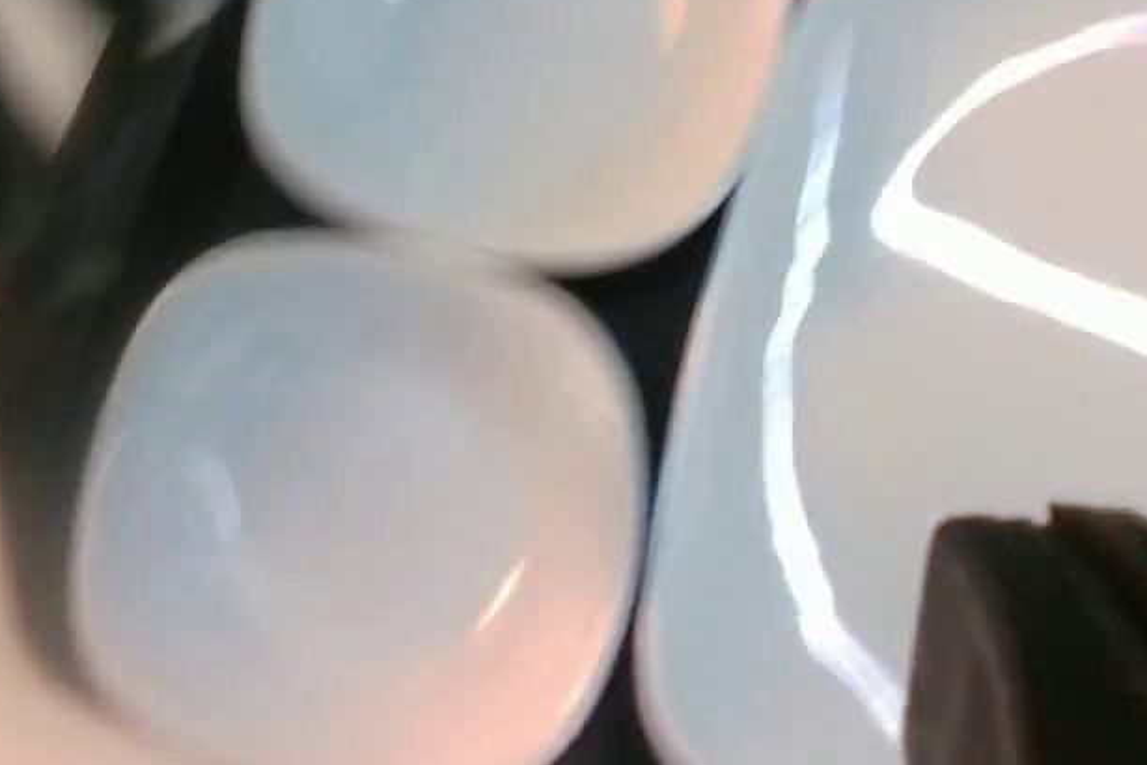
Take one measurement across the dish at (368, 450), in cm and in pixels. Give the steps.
Real span ≈ 13.6 cm
Edge pixels: (88, 468), (634, 582)
Span in pixels = √((634 - 88)² + (582 - 468)²) = 558 px
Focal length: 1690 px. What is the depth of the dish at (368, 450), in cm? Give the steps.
Distance = focal length · real span / span in pixels = 1690 · 13.6 / 558 = 41.2 cm
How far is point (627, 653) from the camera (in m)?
0.392
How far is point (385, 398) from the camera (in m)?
0.418
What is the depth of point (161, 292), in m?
0.432
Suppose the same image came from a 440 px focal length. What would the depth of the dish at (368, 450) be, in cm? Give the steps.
Distance = focal length · real span / span in pixels = 440 · 13.6 / 558 = 10.7 cm
